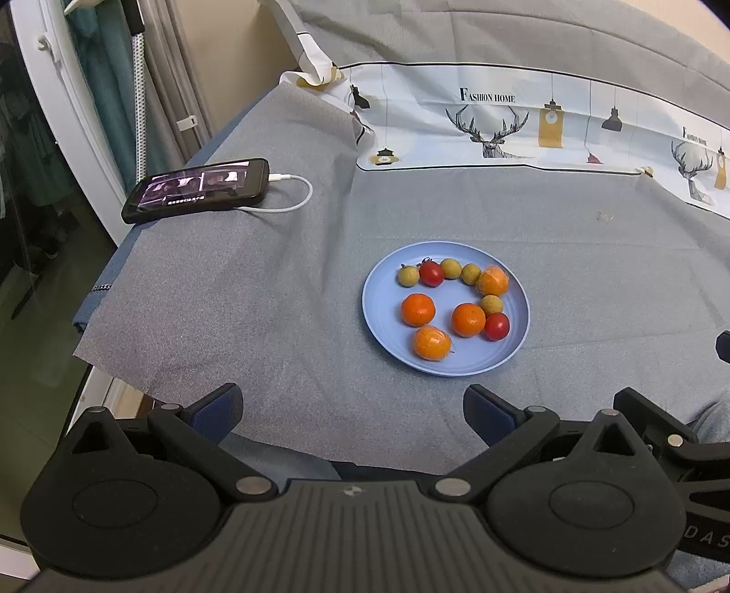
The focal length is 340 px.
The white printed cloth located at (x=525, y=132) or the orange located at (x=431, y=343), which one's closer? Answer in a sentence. In the comparison between the orange located at (x=431, y=343) and the white printed cloth located at (x=525, y=132), the closer to the camera is the orange.
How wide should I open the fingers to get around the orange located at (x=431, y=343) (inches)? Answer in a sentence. The physical width of the orange located at (x=431, y=343) comes out to 1.6 inches.
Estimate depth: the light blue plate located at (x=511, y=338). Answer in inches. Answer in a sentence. The estimated depth of the light blue plate located at (x=511, y=338) from the camera is 14.0 inches.
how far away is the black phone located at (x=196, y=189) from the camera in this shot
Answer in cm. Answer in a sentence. The black phone located at (x=196, y=189) lies at roughly 30.9 centimeters from the camera.
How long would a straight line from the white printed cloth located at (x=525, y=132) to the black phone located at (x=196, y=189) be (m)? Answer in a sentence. distance from the white printed cloth located at (x=525, y=132) to the black phone located at (x=196, y=189) is roughly 0.681 meters
